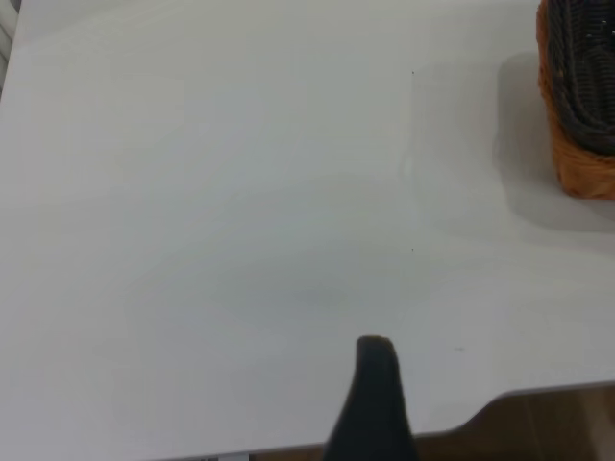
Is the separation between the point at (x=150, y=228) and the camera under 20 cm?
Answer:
No
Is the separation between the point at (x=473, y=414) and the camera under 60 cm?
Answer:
Yes
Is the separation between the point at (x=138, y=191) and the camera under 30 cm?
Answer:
No
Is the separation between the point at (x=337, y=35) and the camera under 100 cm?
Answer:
Yes
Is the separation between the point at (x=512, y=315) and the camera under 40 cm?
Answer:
No
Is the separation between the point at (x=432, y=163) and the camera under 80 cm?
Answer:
Yes
